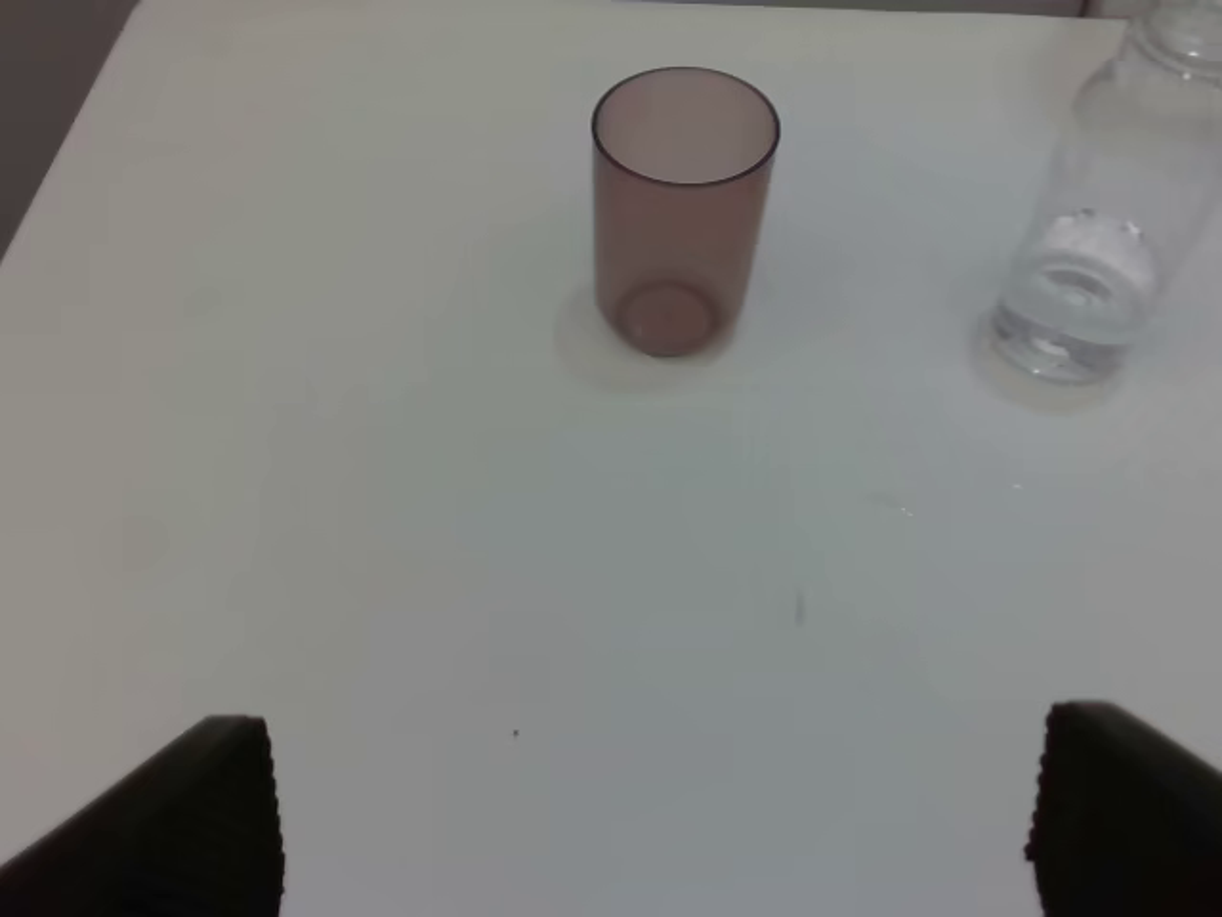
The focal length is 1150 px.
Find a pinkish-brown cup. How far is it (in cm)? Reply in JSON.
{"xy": [682, 213], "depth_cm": 39.3}
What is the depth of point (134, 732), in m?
0.356
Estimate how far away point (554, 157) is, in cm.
53.7
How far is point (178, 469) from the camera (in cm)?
41.8
